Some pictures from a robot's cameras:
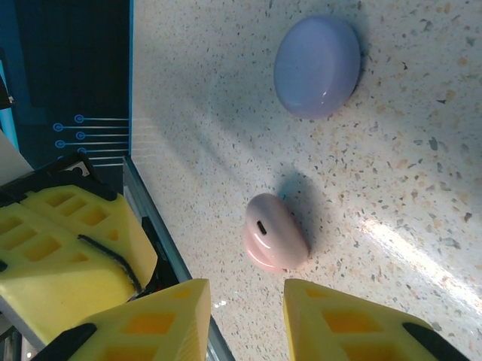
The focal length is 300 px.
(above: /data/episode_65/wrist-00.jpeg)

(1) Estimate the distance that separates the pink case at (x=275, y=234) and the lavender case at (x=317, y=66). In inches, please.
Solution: Roughly 3.6 inches.
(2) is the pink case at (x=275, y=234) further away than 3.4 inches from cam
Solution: Yes.
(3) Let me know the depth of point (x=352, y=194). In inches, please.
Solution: Roughly 5.9 inches.
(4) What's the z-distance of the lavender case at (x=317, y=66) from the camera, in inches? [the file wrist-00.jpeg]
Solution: Roughly 5.3 inches.
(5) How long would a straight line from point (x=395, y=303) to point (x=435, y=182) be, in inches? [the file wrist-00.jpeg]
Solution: Roughly 2.3 inches.
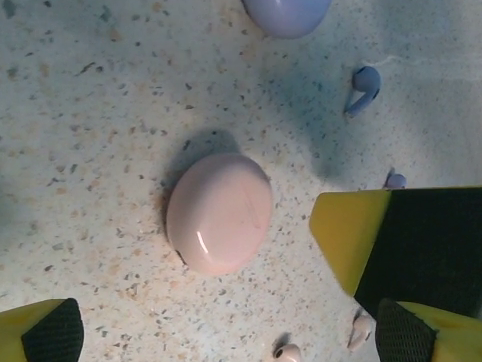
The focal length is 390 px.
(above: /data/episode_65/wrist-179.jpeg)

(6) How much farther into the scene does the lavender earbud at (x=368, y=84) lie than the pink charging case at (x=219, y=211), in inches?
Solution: Roughly 3.6 inches.
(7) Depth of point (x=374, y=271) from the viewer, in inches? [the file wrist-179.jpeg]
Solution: Roughly 4.7 inches.
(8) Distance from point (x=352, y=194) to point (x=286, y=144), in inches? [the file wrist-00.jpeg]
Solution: Roughly 2.2 inches.
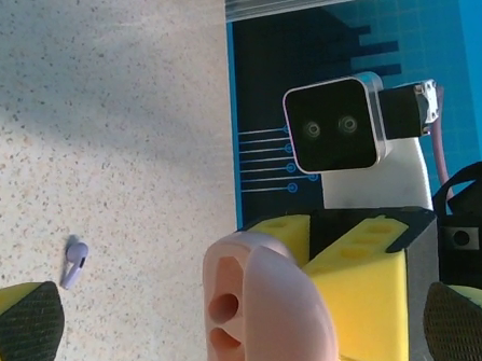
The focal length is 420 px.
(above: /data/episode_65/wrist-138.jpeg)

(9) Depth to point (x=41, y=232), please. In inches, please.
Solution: Roughly 10.9 inches.
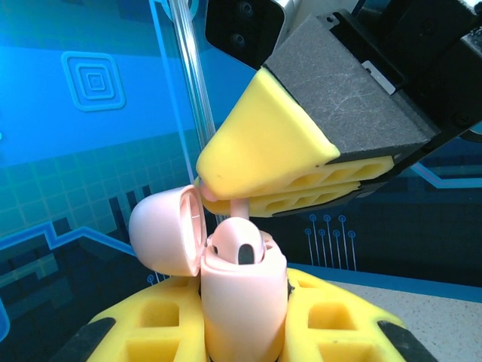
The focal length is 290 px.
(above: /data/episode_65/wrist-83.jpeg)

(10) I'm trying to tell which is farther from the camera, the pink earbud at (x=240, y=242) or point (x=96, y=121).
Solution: Point (x=96, y=121).
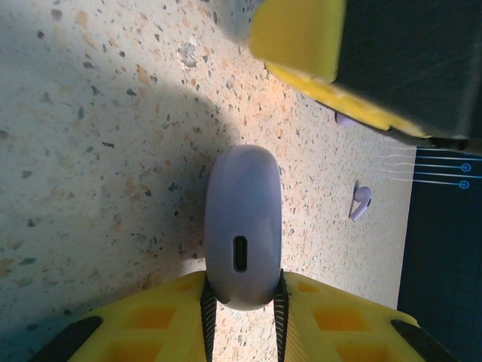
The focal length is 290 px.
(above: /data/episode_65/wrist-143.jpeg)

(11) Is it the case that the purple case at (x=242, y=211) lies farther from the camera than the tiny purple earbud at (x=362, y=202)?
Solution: No.
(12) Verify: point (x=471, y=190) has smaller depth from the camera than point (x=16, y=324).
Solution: No.
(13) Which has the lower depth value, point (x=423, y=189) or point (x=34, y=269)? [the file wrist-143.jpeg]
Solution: Point (x=34, y=269).
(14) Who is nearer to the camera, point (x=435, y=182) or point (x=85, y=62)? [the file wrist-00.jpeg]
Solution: Point (x=435, y=182).
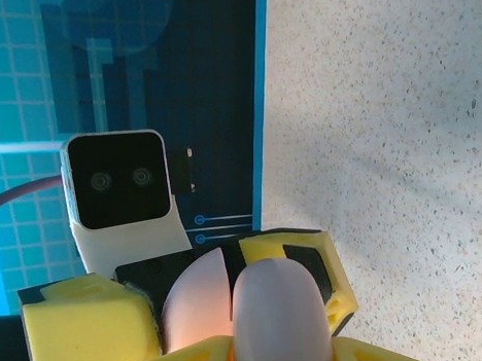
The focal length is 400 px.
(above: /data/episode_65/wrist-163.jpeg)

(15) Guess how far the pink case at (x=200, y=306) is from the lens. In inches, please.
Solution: Roughly 5.3 inches.
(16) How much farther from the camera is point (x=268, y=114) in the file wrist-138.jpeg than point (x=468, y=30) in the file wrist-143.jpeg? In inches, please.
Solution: 28.6 inches.
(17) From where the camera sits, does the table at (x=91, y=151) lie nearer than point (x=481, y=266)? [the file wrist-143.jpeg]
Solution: Yes.
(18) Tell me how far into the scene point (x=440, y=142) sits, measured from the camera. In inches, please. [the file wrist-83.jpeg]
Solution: Roughly 4.1 inches.
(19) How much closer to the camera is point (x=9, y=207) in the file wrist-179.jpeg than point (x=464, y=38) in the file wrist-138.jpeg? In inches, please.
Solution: 23.8 inches.
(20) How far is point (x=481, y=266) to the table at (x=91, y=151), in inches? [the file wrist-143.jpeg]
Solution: Roughly 29.6 inches.
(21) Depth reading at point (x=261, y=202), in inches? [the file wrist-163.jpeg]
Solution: Roughly 25.7 inches.
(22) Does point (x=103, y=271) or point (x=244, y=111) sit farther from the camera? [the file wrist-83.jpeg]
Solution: Point (x=103, y=271).
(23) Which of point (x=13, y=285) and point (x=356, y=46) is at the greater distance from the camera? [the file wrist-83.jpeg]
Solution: Point (x=13, y=285).
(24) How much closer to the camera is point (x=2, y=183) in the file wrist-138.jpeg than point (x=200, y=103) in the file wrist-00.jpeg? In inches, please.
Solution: 1.8 inches.
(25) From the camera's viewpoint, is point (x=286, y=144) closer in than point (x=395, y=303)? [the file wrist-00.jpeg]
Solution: No.
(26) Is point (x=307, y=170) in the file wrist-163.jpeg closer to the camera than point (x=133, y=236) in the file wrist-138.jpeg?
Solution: No.
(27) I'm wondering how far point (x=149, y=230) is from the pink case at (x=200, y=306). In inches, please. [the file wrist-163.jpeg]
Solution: Roughly 2.6 inches.
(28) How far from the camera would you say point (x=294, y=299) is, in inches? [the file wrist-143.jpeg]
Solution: Roughly 2.8 inches.
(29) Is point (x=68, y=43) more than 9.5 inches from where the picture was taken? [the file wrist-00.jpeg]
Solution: Yes.
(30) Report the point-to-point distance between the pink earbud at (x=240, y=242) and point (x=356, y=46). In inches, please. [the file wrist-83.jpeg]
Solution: Roughly 3.7 inches.
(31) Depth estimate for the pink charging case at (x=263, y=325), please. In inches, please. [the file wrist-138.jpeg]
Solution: Roughly 3.8 inches.
